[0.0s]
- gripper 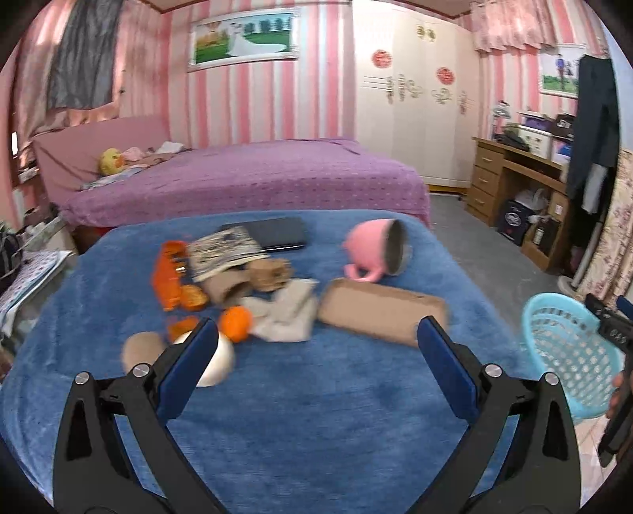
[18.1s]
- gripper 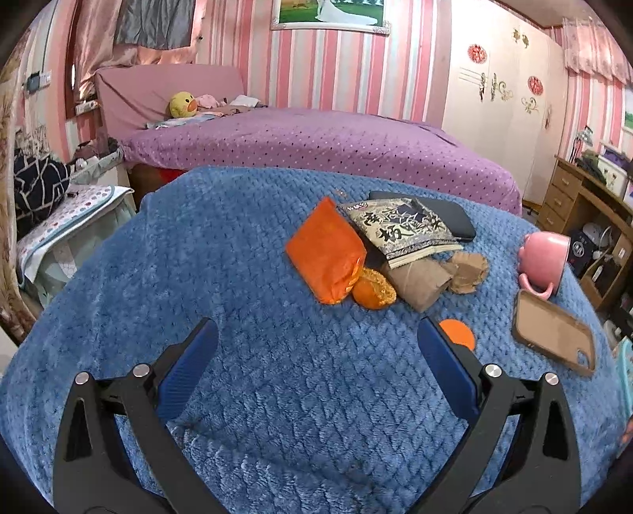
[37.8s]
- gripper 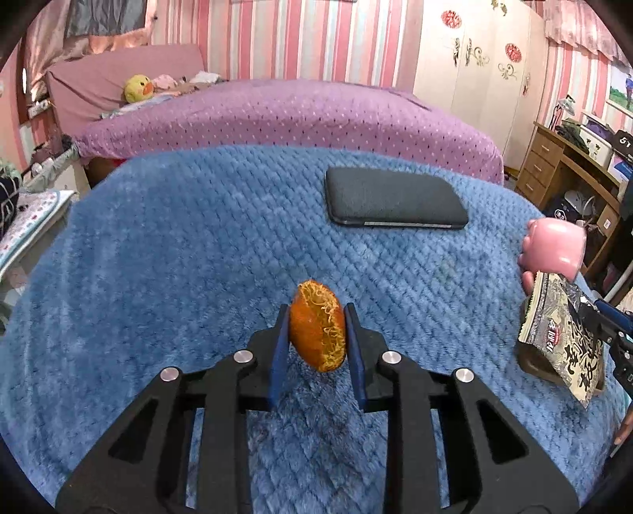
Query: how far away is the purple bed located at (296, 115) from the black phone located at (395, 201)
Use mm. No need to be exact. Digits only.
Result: 681
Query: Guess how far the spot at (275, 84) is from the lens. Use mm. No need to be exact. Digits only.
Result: 1370
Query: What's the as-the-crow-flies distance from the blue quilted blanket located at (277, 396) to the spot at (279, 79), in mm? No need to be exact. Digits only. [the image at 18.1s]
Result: 3062
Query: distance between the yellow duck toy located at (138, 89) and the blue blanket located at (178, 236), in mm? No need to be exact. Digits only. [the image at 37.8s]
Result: 1731
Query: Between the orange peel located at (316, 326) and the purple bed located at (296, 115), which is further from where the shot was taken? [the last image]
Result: purple bed
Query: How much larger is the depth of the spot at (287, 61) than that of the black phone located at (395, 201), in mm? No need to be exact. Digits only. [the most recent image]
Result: 1804
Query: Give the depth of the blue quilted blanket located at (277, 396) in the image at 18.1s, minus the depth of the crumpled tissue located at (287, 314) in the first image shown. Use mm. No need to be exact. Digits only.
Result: -113
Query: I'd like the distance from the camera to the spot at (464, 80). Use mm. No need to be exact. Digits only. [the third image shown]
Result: 1511
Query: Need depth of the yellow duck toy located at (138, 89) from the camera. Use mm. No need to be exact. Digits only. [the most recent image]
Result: 1025
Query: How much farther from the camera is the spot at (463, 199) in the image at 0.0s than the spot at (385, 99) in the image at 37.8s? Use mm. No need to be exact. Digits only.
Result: 1342
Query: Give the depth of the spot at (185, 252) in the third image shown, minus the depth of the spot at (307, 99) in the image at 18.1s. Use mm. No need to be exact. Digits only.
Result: -2258
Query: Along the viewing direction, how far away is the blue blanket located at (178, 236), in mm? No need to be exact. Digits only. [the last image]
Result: 189
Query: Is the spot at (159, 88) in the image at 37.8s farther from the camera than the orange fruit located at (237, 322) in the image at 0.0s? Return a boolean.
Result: True
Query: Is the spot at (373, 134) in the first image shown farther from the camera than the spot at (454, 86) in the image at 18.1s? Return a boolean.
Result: True
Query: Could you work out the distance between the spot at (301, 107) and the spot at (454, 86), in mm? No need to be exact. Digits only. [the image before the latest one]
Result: 1615
